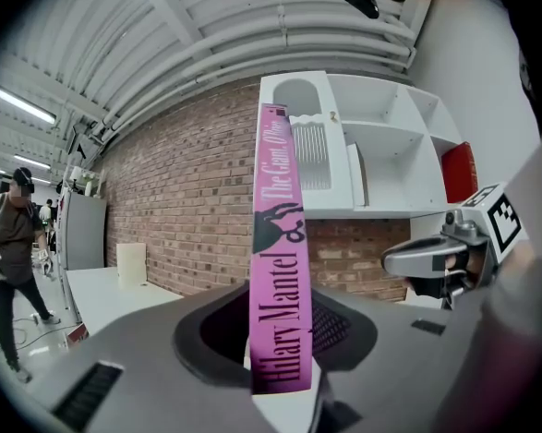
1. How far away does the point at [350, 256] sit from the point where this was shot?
approx. 60.7 cm
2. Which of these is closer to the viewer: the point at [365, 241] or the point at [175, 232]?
the point at [365, 241]
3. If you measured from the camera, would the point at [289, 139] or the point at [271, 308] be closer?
the point at [271, 308]
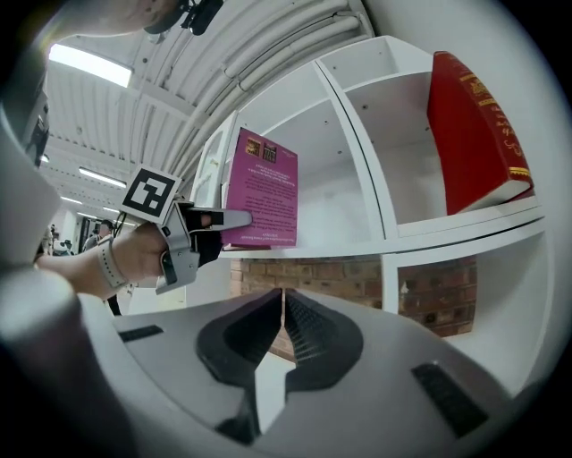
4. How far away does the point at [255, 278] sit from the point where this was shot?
approx. 66.1 cm
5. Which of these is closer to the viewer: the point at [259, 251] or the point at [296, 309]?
the point at [296, 309]
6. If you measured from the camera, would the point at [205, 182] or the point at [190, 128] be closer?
the point at [205, 182]
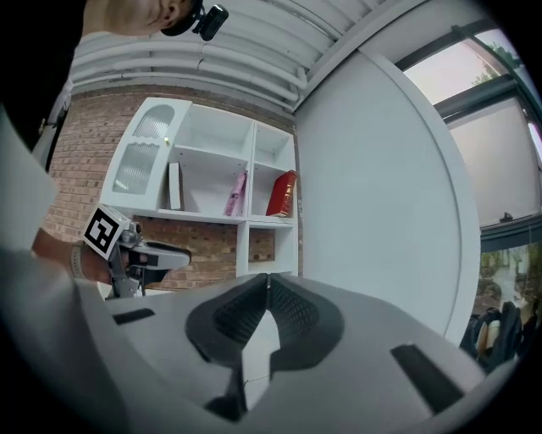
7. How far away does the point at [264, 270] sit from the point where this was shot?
approx. 62.1 cm
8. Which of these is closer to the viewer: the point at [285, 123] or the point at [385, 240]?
the point at [385, 240]
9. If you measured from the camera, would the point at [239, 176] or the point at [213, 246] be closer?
the point at [239, 176]
